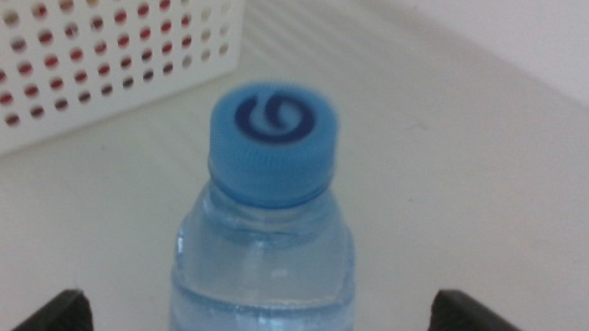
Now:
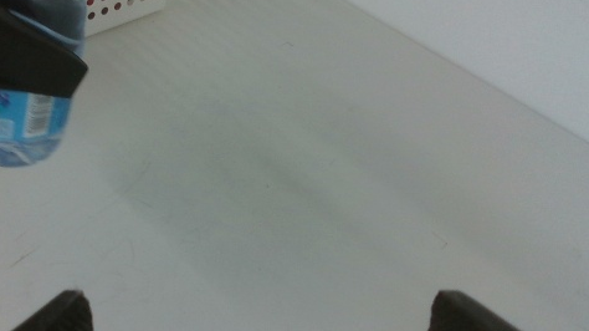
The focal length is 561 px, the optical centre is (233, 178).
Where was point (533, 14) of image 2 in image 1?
out of view
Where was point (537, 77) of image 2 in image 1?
out of view
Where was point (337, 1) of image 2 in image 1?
[483, 60]
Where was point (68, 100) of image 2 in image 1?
moved
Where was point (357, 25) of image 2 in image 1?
[520, 96]
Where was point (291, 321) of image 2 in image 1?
out of view
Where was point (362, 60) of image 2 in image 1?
[539, 152]
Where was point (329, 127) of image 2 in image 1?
[504, 275]
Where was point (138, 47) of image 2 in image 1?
[189, 126]
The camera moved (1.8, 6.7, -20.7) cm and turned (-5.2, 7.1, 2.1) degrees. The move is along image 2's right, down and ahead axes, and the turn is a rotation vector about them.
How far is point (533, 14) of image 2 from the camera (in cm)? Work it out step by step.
Match in image 1: out of view, so can't triangulate
Estimated depth ≈ 52.0 cm
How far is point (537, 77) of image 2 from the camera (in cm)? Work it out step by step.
Match in image 1: out of view, so can't triangulate
Estimated depth ≈ 54.8 cm
